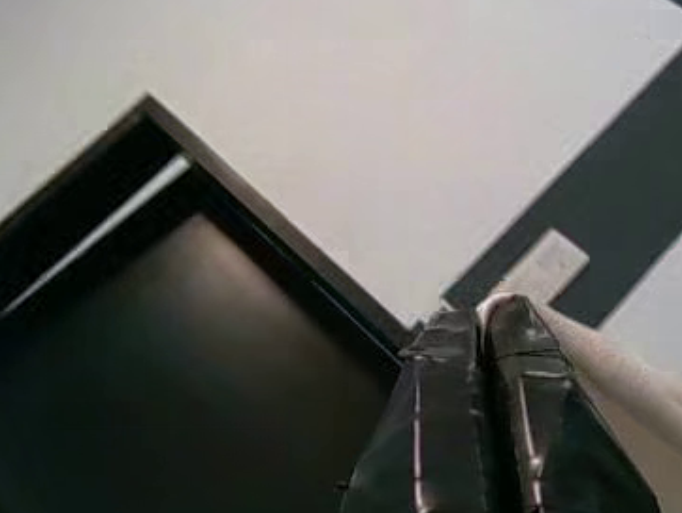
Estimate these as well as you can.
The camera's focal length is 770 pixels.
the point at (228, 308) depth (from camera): 1.31 m
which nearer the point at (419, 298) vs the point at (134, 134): the point at (419, 298)
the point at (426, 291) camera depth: 1.20 m
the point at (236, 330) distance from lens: 1.30 m
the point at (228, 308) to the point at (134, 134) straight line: 0.40 m
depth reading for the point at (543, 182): 1.21 m
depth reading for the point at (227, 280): 1.33 m
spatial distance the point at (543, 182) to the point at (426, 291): 0.26 m
